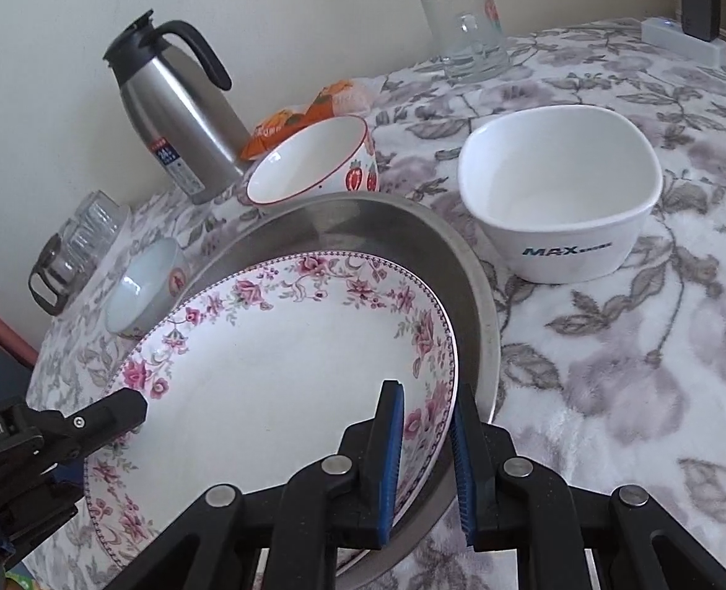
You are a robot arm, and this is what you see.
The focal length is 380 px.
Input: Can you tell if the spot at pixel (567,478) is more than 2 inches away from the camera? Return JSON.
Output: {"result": true}
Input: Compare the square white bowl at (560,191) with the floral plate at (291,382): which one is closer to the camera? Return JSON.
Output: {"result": "floral plate"}
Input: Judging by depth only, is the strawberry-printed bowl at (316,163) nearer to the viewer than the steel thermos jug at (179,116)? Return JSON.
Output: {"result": true}
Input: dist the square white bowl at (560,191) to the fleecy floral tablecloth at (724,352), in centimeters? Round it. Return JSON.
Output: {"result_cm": 15}
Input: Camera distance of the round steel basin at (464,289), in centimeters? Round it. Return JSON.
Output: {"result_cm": 16}
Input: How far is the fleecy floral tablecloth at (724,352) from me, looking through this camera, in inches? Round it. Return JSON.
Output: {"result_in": 5}
